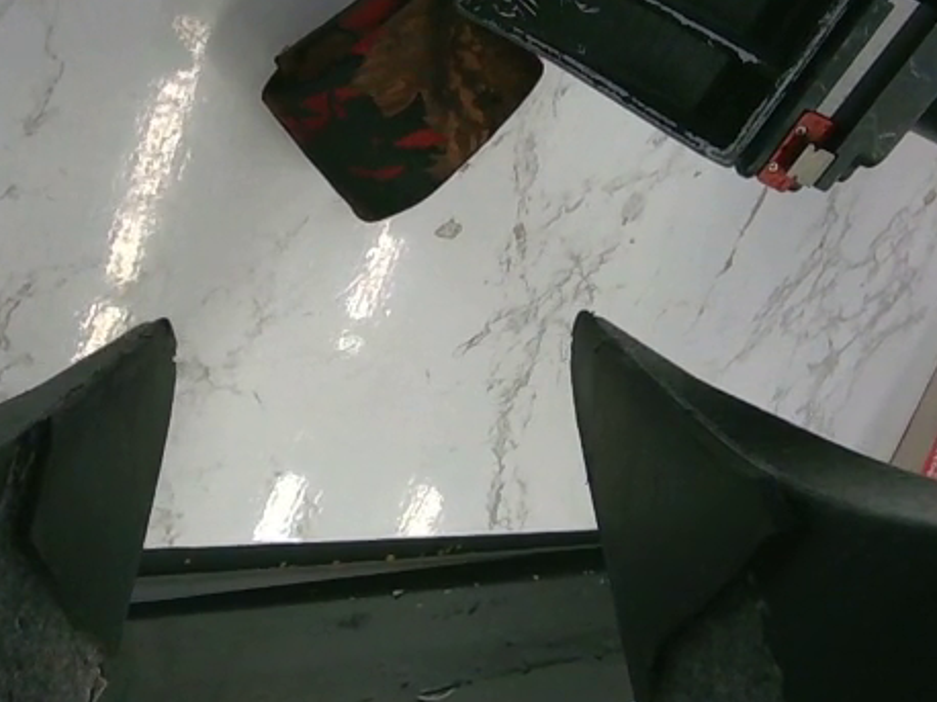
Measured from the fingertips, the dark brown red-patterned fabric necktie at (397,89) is 75mm away.
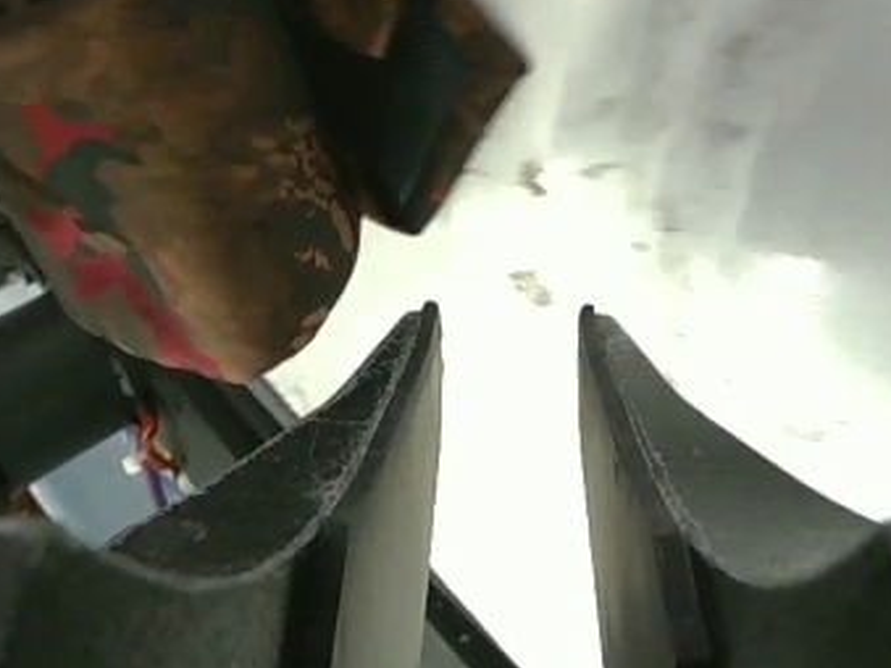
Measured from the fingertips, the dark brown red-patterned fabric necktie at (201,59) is 60mm away.
